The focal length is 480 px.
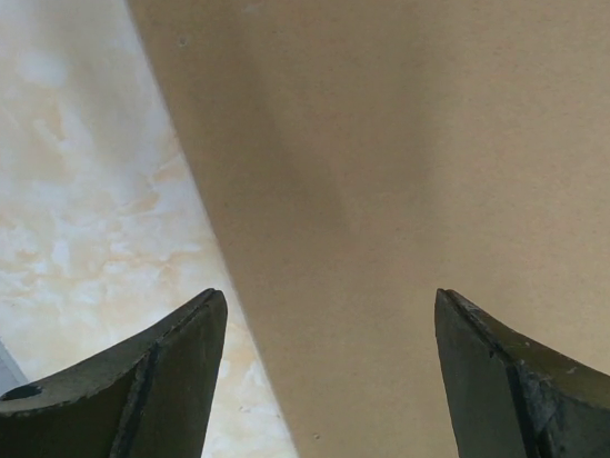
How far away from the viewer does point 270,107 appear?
0.183 m

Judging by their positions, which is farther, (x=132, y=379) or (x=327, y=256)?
(x=327, y=256)

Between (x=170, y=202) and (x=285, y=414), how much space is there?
0.126 metres

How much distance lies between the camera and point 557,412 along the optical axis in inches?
2.63

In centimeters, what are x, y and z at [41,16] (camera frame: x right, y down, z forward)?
(-9.4, -7.6, 17.6)

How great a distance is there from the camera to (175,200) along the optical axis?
0.204 m

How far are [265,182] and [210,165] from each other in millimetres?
23

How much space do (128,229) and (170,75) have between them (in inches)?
2.75

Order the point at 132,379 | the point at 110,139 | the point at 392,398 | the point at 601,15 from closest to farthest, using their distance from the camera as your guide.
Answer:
1. the point at 132,379
2. the point at 601,15
3. the point at 110,139
4. the point at 392,398

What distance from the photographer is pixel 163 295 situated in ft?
0.737

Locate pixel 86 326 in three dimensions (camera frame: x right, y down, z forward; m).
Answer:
(-0.106, 0.047, 0.236)

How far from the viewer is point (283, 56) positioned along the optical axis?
175mm

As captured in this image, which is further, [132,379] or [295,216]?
[295,216]

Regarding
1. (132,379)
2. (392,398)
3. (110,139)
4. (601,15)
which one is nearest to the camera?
(132,379)

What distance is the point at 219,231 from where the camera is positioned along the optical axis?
0.208 m

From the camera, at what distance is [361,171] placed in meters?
0.191

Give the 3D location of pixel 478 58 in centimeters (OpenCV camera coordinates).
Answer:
(6.2, -6.1, 17.0)

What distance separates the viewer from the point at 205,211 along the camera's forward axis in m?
0.204

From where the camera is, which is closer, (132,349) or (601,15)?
(132,349)

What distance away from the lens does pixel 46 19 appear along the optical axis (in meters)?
0.177

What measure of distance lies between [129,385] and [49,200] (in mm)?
156

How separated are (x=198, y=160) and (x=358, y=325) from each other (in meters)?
0.103

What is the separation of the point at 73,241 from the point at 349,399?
151mm
